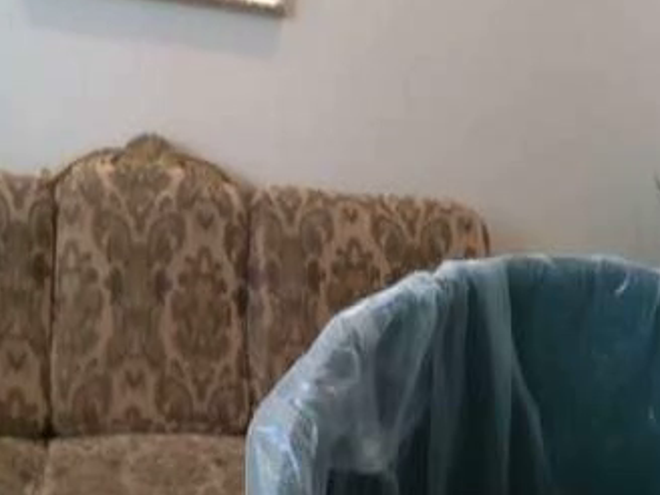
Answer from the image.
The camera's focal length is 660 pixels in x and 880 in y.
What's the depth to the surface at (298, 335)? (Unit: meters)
1.82
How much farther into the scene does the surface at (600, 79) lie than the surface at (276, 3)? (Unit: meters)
0.45
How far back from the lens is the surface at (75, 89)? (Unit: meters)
1.95
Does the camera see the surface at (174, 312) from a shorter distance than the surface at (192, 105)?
Yes.
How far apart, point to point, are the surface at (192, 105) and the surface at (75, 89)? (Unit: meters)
0.36
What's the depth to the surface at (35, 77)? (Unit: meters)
1.90
